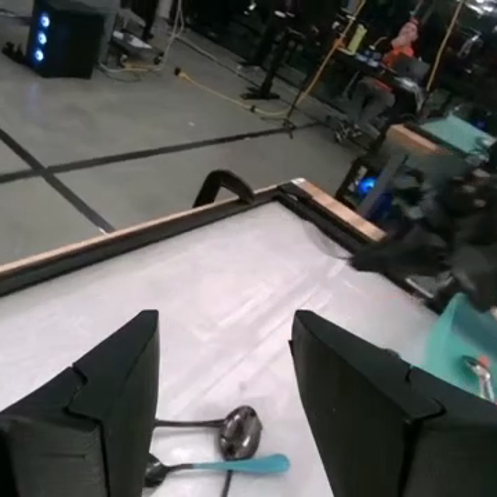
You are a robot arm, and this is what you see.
In this image, is the teal-handled spoon near (271, 464) less than 200 millimeters from the tips of the fingers? True or false? false
